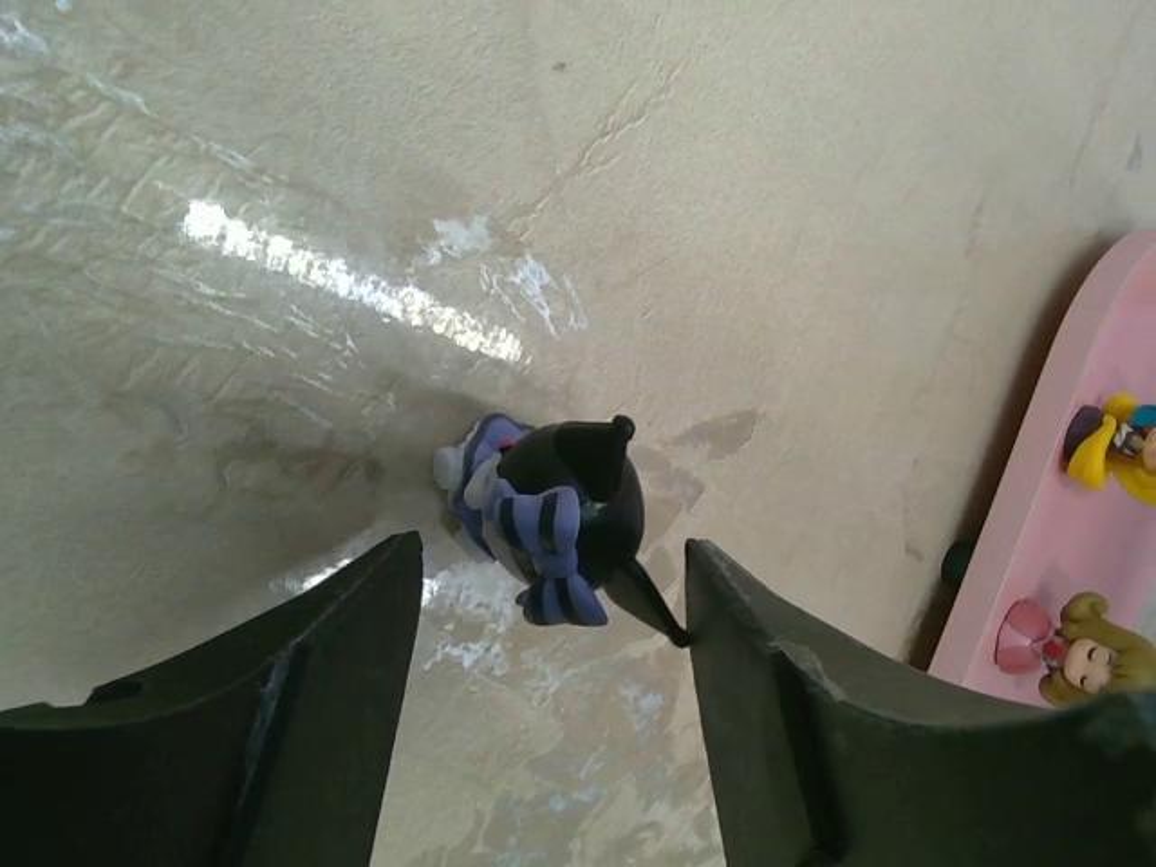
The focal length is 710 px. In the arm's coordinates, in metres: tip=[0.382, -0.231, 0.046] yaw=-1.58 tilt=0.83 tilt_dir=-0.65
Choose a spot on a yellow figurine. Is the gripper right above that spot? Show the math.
Yellow figurine: pixel (1109, 441)
Going straight down, the gripper lands at: (550, 555)
Error right in the image ≈ 0.249 m
Error up in the image ≈ -0.002 m
Image right, in the arm's axes = (cos(yaw), sin(yaw)) = (cos(-1.58), sin(-1.58)) = (-0.009, -1.000)
Image up, in the arm's axes = (-sin(yaw), cos(yaw)) = (1.000, -0.009)
Move = error right × image right + error up × image up = 0.249 × (-0.009, -1.000) + (-0.002) × (1.000, -0.009) = (-0.004, -0.249) m
Target = tip + move = (0.382, -0.231) + (-0.004, -0.249) = (0.378, -0.480) m
Distance to move = √((-0.004)² + (-0.249)²) = 0.249 m
Lined up (within 0.02 m)? 0.249 ≥ 0.02, so no
